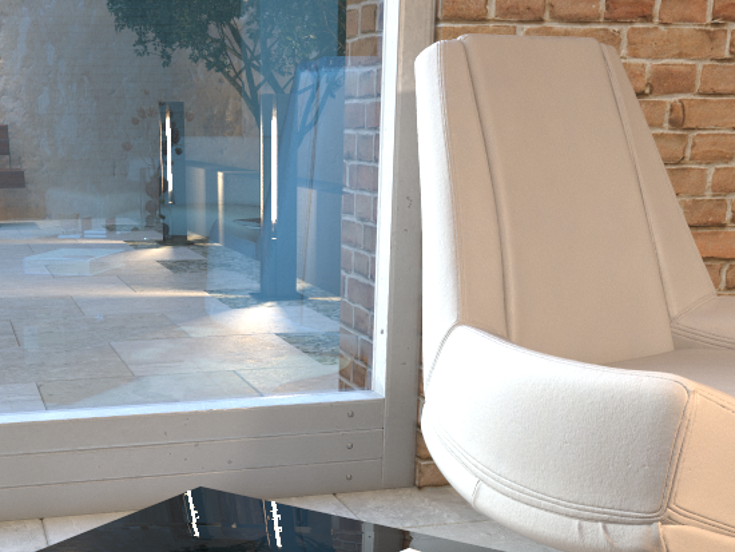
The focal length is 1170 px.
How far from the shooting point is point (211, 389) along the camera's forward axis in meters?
2.71

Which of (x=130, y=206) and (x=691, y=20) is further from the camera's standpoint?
(x=691, y=20)

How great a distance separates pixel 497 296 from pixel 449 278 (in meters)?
0.10

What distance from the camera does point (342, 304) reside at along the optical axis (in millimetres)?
2792

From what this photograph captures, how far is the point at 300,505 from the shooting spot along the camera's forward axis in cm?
268

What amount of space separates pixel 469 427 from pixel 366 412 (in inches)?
34.8

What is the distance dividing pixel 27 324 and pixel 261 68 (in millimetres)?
742

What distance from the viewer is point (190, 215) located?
8.69ft

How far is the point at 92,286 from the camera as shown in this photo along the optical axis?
2.59 meters

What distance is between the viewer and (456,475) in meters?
1.94

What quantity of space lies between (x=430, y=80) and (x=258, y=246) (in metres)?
0.61

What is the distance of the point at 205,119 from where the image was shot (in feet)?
8.65

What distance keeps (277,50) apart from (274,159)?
221 mm

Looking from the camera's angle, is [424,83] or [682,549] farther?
[424,83]

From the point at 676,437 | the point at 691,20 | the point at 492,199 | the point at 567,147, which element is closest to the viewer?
the point at 676,437

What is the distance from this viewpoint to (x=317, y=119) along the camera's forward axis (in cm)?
272

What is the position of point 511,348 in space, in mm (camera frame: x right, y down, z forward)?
(221, 113, 1860)

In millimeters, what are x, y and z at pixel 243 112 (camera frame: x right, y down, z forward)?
(-271, -342, 2661)

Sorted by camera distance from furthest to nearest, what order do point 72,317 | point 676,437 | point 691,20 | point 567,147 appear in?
1. point 691,20
2. point 72,317
3. point 567,147
4. point 676,437

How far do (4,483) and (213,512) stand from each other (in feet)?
3.70

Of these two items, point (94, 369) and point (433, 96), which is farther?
point (94, 369)

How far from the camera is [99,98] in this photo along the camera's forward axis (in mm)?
2554

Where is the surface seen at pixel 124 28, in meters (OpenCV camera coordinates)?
(-0.50, -0.50, 2.56)
